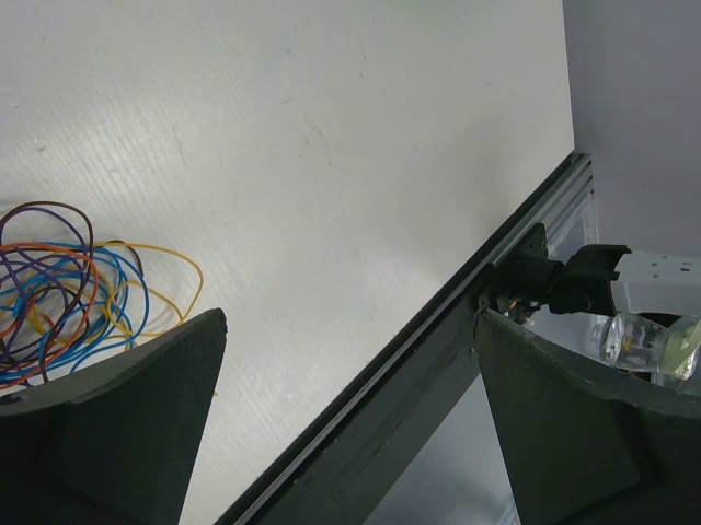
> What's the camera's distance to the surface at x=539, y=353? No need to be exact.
0.10 metres
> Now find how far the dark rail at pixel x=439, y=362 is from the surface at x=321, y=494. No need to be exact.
0.21 metres
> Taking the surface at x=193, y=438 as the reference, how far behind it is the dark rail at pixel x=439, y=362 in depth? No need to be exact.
0.41 metres
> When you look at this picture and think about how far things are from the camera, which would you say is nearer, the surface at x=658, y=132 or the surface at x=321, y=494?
The surface at x=321, y=494
